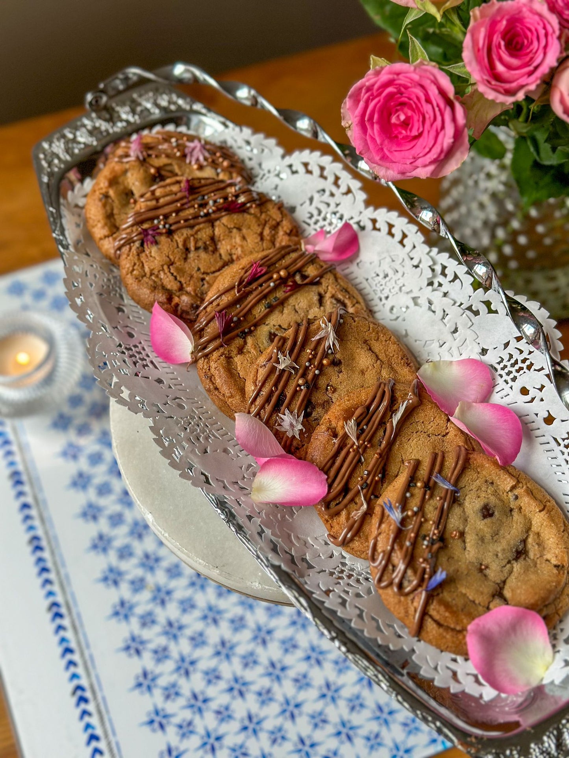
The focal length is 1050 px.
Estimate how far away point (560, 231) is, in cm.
63.4
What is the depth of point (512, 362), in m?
0.506
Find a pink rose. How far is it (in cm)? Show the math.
Pixel: (406, 121)
Endpoints: (353, 86), (464, 159)
Span in the image = √((464 − 353)² + (159 − 86)²) = 133 px
Actual span ≈ 5.6 cm
Depth = focal length × actual span / span in the image = 1050 × 5.6 / 133 = 44.2 cm
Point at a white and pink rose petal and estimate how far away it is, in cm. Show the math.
Pixel: (510, 648)
Endpoints: (486, 613), (534, 686)
Span in the image = √((534 − 486)² + (686 − 613)²) = 87 px
Actual span ≈ 3.8 cm
Depth = focal length × actual span / span in the image = 1050 × 3.8 / 87 = 45.9 cm
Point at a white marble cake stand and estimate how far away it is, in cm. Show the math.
Pixel: (184, 511)
Endpoints: (111, 401), (287, 604)
Span in the image = √((287 − 111)² + (604 − 401)²) = 269 px
Actual span ≈ 13.6 cm
Depth = focal length × actual span / span in the image = 1050 × 13.6 / 269 = 53.1 cm
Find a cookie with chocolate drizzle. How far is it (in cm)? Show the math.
Pixel: (193, 238)
Endpoints: (121, 273), (281, 204)
Span in the image = √((281 − 121)² + (273 − 204)²) = 174 px
Actual span ≈ 9.4 cm
Depth = focal length × actual span / span in the image = 1050 × 9.4 / 174 = 56.7 cm
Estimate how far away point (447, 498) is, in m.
0.483
